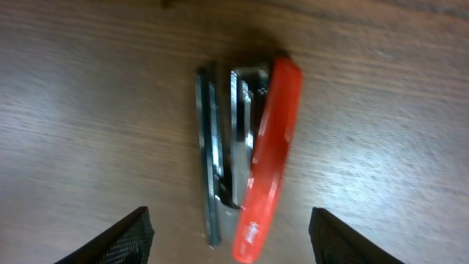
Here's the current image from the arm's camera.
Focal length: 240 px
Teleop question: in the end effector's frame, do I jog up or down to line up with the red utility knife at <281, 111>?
Up.
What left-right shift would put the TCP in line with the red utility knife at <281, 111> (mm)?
Right 18 mm.
